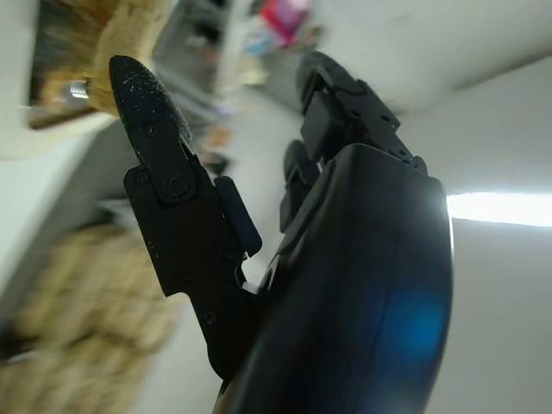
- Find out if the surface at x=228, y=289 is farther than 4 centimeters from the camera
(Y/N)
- Y
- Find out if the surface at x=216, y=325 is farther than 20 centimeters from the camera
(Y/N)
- N
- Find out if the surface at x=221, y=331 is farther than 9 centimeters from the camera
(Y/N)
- N
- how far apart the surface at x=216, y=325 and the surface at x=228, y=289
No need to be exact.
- Roughly 1 centimeter
